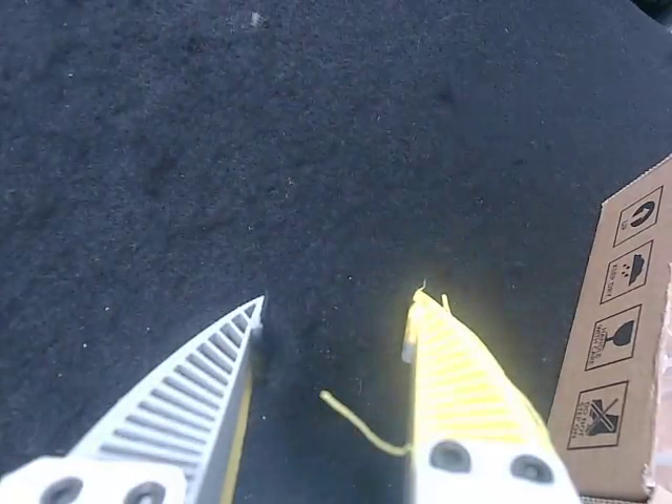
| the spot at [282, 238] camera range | 18.9 cm |
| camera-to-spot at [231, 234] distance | 18.4 cm |
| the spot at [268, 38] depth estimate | 23.4 cm |
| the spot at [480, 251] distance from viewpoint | 20.8 cm |
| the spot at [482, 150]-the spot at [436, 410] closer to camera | the spot at [436, 410] |
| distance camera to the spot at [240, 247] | 18.3 cm |
